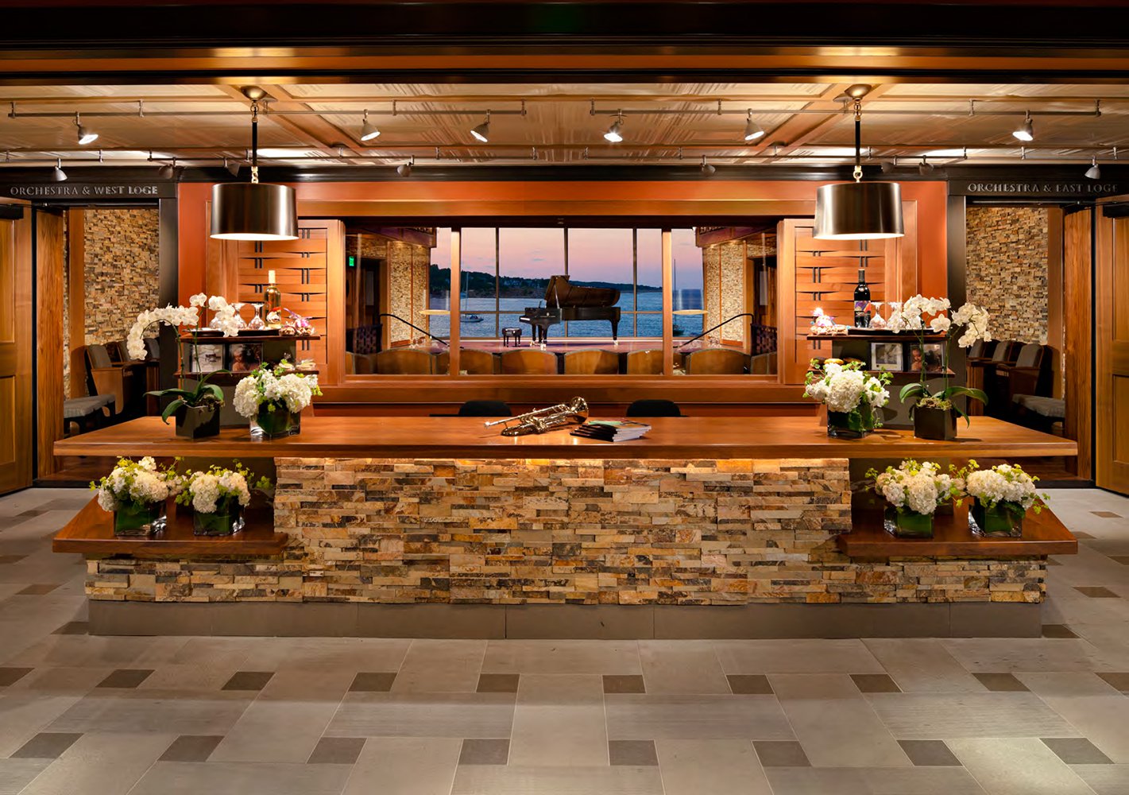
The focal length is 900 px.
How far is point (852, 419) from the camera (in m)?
4.60
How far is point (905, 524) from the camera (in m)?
4.48
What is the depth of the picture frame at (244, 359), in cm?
561.3
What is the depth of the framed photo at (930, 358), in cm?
701.2
